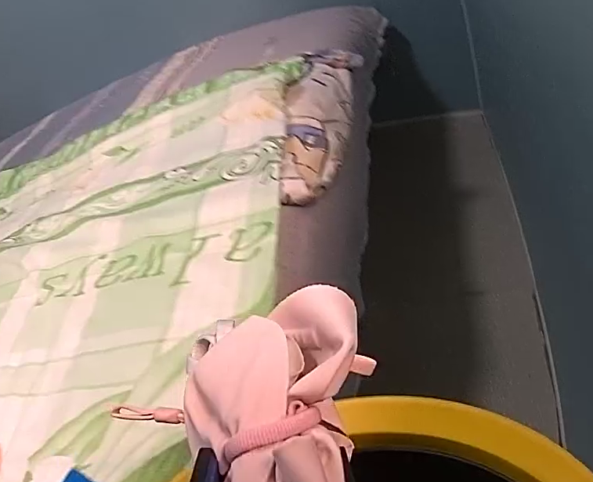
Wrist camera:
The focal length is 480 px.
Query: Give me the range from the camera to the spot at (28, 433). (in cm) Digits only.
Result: 39.3
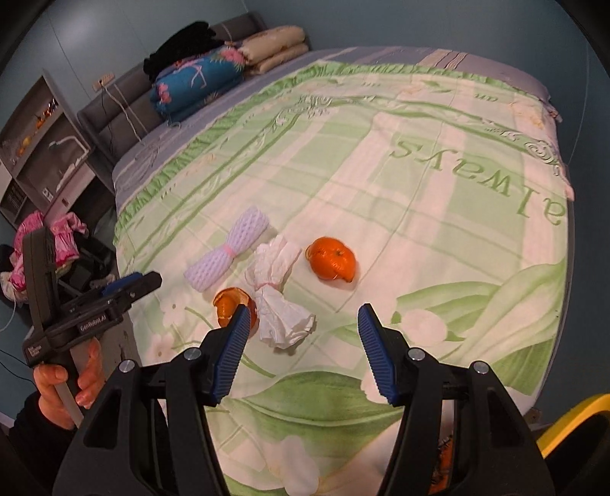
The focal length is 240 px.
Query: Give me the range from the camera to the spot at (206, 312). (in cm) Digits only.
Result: 30.2
